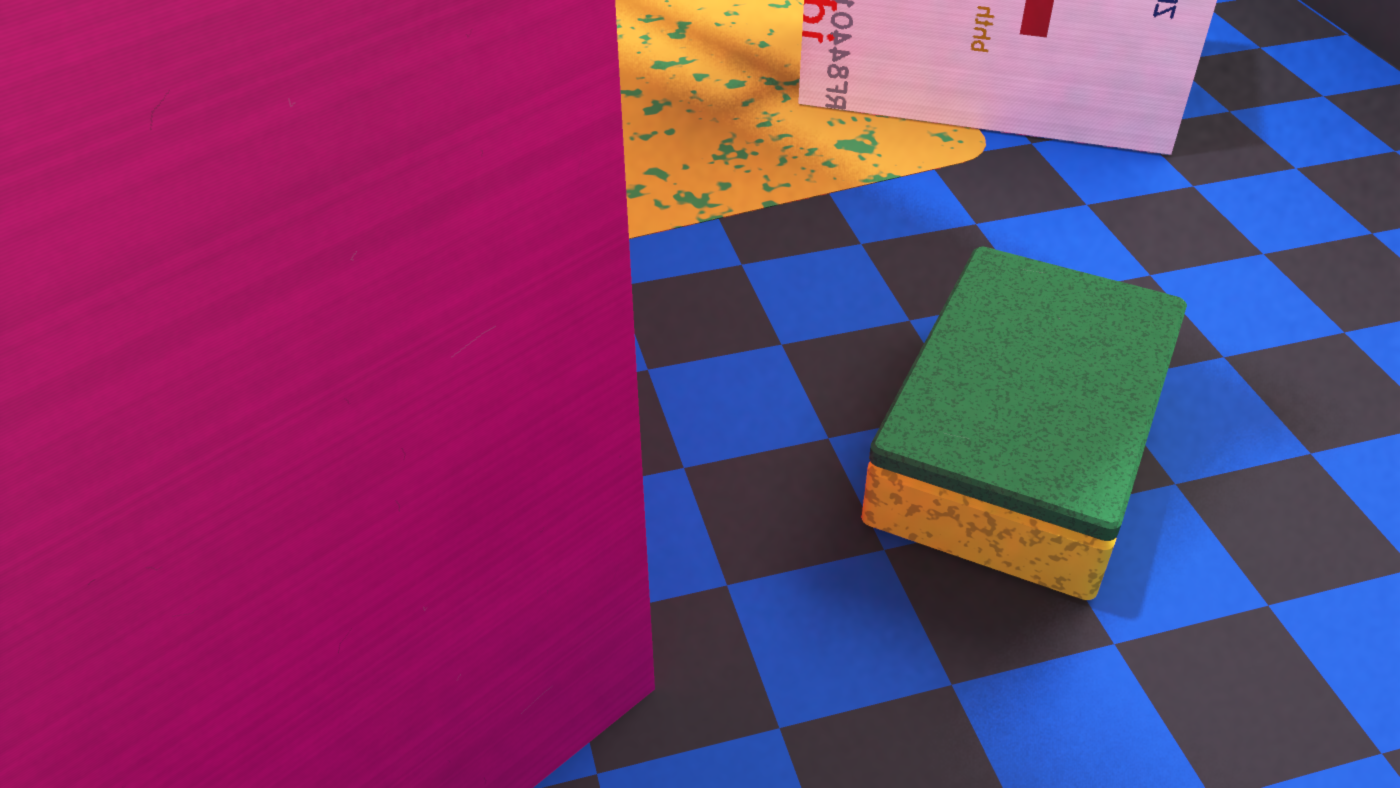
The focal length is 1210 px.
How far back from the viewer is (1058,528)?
26.7cm

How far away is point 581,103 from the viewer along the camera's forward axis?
0.526ft

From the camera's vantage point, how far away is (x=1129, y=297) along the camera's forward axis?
0.32m

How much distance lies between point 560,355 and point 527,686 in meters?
0.07

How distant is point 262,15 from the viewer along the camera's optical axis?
123 mm

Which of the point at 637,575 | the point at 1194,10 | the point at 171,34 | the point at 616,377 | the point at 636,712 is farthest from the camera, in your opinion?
the point at 1194,10

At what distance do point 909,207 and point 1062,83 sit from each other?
7.1 centimetres

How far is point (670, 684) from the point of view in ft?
0.86

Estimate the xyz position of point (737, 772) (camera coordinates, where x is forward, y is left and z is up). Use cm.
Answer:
(24.8, -0.8, -7.7)

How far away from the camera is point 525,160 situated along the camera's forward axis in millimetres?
158

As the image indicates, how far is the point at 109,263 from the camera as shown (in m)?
0.12

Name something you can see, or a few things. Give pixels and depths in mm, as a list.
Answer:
- sponge (1025, 420): 283 mm

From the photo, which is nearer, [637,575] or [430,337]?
[430,337]

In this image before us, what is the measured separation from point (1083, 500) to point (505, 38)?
0.17 metres

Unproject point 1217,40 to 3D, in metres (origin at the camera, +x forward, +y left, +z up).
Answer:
(0.478, -0.203, 0.139)

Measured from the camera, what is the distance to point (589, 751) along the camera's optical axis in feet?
0.82

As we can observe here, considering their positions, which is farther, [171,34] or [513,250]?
[513,250]

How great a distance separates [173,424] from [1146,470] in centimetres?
24.3
